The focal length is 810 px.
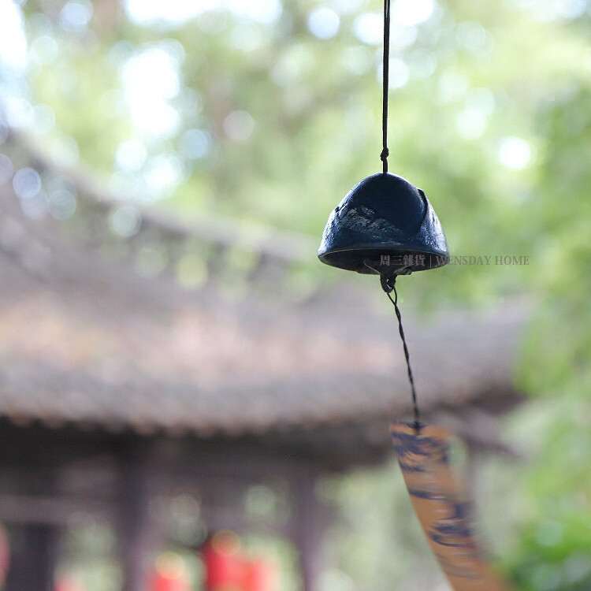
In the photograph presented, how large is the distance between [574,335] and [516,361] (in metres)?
1.53

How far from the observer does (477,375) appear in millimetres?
5477

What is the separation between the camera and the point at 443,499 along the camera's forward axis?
51.9 inches

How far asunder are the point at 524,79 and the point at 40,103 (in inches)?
247

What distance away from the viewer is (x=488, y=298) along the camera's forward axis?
4.08m

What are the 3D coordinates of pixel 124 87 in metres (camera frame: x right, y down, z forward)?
(-2.35, -2.86, 11.12)

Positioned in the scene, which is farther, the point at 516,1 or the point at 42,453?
the point at 516,1

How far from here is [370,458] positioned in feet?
20.1

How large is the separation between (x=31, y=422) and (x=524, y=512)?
10.6ft

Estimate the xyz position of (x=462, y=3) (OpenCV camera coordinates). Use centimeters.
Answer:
(202, -353, 977)

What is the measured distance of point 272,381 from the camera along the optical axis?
4.84m

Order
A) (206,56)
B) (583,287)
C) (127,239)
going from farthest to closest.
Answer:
(206,56) → (127,239) → (583,287)

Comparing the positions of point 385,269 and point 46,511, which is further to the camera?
point 46,511

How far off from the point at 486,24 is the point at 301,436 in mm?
6365

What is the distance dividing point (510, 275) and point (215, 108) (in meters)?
8.19

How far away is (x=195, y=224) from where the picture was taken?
6.18m

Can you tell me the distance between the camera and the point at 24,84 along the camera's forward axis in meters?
10.3

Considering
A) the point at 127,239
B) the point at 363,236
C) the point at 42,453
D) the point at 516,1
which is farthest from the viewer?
the point at 516,1

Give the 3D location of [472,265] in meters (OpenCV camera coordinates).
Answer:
(0.83, -0.14, 3.79)

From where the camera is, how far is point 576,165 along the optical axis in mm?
3305

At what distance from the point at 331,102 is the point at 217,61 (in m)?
1.70

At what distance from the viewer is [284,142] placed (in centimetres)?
1148
